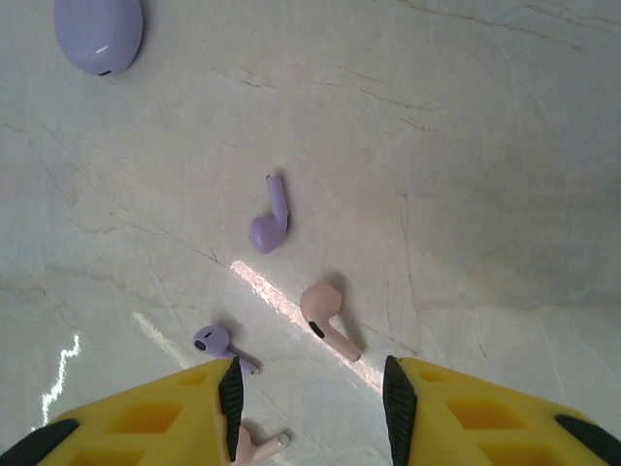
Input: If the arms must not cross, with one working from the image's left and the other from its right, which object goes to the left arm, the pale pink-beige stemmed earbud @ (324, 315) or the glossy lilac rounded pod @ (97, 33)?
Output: The glossy lilac rounded pod.
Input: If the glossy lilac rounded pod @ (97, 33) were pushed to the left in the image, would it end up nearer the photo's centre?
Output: No.
